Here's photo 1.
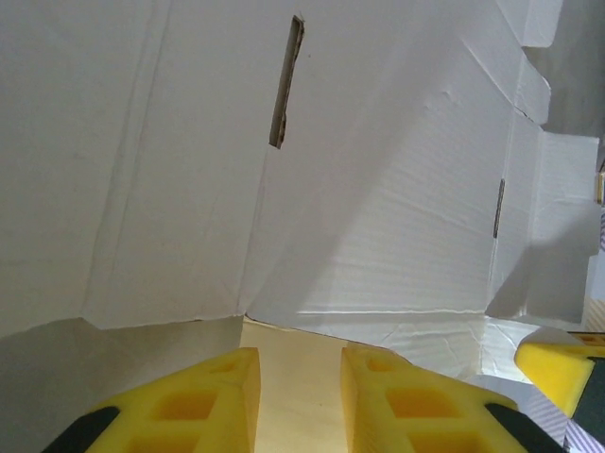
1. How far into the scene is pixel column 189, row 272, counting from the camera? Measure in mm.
106mm
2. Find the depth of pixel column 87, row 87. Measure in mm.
81mm
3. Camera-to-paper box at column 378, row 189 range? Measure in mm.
162mm
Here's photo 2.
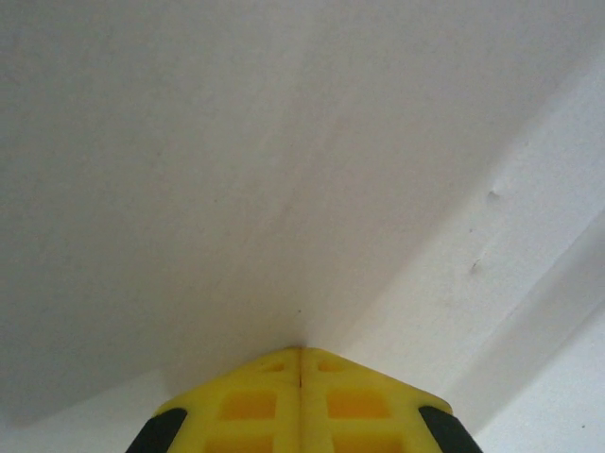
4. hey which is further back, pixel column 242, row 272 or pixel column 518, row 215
pixel column 518, row 215
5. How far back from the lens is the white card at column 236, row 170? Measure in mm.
66mm
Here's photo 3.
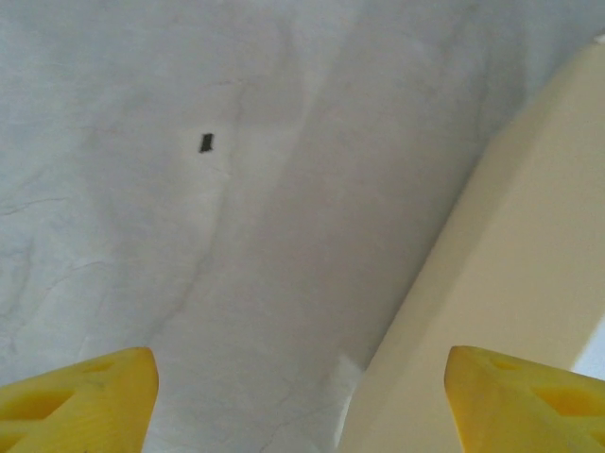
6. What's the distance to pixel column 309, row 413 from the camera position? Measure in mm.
279mm
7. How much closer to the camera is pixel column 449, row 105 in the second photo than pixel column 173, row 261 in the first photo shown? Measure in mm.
27mm
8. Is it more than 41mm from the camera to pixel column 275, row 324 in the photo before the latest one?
yes
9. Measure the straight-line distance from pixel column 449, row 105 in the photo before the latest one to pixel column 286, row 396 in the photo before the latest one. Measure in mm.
65mm
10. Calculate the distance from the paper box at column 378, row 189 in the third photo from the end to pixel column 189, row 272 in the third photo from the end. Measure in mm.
91mm
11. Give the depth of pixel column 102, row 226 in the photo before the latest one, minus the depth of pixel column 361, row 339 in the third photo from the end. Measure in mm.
-98mm
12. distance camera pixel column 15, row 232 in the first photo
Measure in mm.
75mm
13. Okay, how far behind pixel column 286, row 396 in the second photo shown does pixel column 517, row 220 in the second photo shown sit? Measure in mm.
33mm
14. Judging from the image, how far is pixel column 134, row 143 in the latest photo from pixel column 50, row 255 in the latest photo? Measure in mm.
107mm
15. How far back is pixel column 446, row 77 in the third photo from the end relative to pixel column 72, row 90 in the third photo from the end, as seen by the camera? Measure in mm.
111mm
